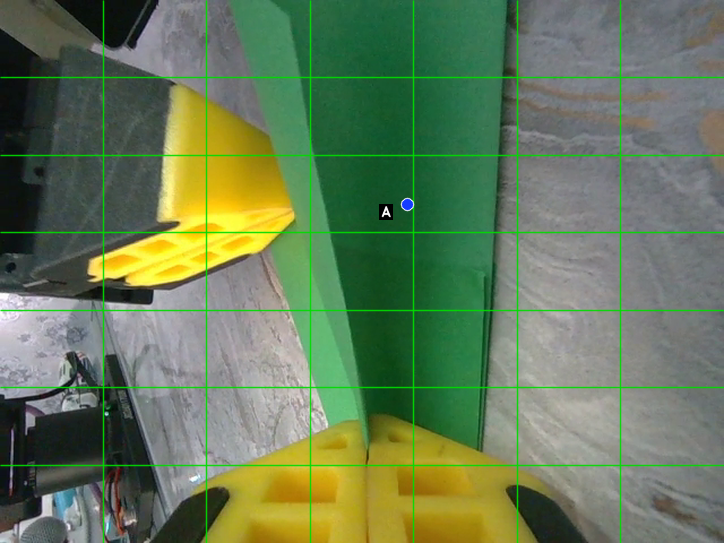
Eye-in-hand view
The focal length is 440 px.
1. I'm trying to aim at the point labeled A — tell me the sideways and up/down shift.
1 cm right, then 5 cm up
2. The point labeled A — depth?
Approx. 8 cm
